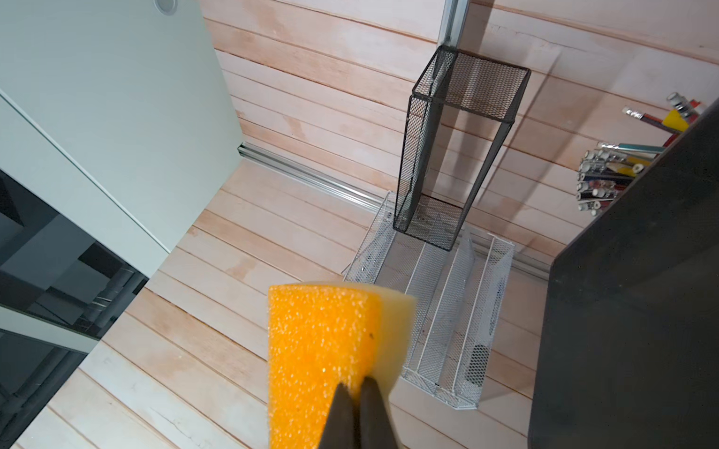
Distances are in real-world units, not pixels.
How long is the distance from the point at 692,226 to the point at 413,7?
0.483 meters

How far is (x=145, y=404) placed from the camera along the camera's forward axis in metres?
0.693

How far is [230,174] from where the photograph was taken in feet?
3.308

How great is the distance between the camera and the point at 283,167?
0.978 m

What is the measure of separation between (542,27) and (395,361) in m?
0.508

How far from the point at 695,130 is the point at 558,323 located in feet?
0.466

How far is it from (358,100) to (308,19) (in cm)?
17.3

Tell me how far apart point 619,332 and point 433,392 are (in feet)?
1.690

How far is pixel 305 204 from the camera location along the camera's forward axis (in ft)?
3.057

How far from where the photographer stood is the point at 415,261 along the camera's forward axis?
2.448 feet

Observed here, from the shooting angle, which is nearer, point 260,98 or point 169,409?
point 169,409

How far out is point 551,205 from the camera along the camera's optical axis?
2.116ft

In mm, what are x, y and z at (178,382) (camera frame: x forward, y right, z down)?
(712, -409, 333)

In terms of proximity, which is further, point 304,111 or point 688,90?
point 304,111

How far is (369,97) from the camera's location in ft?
2.200

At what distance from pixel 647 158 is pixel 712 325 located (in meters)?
0.194

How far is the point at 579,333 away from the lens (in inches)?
8.24

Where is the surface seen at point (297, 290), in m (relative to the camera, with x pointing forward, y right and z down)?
(0.114, -0.023, 0.022)

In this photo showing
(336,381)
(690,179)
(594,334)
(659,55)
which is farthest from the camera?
(659,55)

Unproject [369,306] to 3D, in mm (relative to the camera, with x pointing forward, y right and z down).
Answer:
(96, 3, 23)

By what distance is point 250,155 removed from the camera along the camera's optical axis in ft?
3.307

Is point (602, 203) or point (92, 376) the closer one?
point (602, 203)

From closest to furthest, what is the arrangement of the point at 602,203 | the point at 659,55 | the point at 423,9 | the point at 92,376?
the point at 602,203, the point at 659,55, the point at 423,9, the point at 92,376
